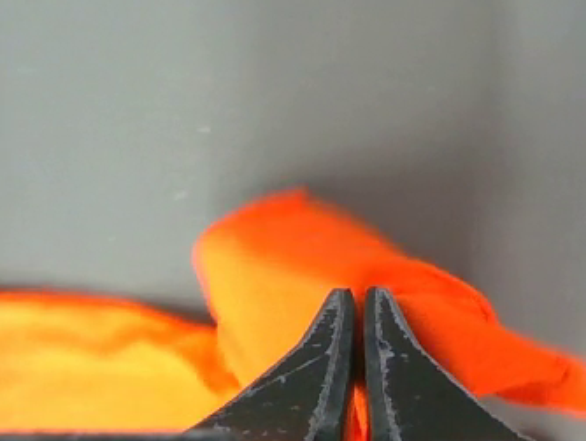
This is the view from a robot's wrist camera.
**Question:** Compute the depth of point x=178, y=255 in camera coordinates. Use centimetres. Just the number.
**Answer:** 28.4

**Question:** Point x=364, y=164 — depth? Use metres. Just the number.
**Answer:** 0.244

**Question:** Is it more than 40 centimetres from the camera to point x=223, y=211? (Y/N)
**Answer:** N

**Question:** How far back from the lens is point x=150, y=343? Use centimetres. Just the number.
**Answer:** 29.0

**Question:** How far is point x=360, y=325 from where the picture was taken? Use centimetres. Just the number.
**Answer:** 12.3

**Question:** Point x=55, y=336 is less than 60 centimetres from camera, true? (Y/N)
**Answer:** Y

